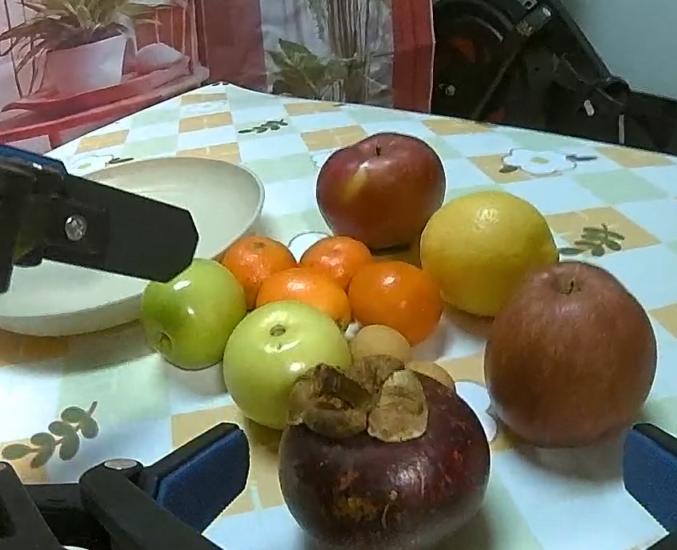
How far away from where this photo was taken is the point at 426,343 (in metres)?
0.261

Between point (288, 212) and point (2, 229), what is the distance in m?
0.298

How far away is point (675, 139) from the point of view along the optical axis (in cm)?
92.3

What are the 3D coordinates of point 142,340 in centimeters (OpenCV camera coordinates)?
(-9.7, 3.1, 28.2)

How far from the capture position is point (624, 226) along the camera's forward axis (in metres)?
0.337

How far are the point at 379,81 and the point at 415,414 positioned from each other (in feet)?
3.787

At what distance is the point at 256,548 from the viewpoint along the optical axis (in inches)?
7.09

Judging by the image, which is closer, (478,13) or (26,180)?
(26,180)

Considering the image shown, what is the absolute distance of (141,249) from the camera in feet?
0.432

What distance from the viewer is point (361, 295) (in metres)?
0.254

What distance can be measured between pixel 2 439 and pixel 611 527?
24.6 cm

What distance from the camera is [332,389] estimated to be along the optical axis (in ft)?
0.501

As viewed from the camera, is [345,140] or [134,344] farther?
[345,140]

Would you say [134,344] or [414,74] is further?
[414,74]

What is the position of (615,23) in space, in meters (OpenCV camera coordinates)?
(0.638, -0.606, 1.221)

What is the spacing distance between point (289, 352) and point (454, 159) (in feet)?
0.947

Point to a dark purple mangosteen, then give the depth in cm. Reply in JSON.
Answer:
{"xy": [383, 478], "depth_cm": 14.5}

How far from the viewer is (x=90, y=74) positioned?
3.041ft
